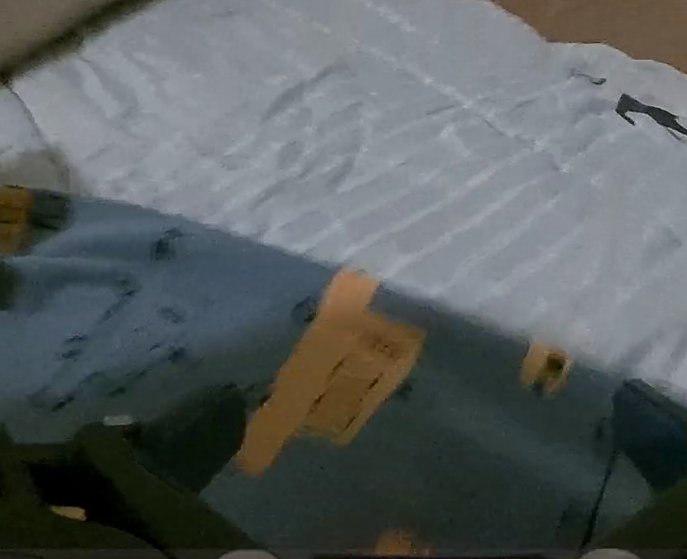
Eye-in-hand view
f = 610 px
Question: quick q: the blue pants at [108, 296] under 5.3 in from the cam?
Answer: No.

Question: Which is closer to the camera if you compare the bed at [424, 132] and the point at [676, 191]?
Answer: point at [676, 191]

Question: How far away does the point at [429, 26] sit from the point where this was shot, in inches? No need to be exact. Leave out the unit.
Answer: 16

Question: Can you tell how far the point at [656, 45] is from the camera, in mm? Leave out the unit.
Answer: 504

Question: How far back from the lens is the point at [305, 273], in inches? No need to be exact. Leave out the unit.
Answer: 9

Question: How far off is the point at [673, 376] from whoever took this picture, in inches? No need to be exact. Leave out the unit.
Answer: 8

